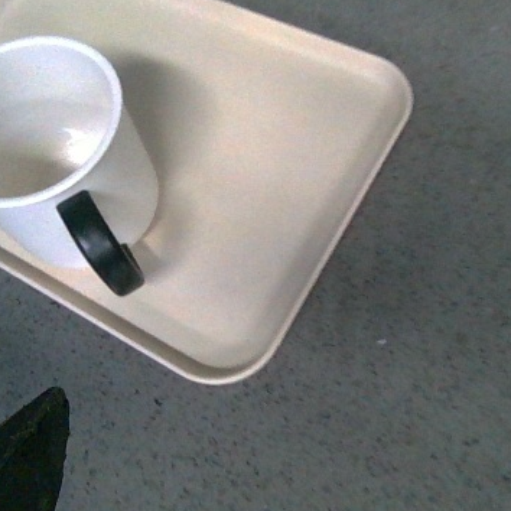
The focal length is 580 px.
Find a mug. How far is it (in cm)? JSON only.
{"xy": [31, 134], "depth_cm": 32.7}
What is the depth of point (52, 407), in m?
0.092
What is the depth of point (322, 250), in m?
0.317
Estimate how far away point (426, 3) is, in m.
0.386
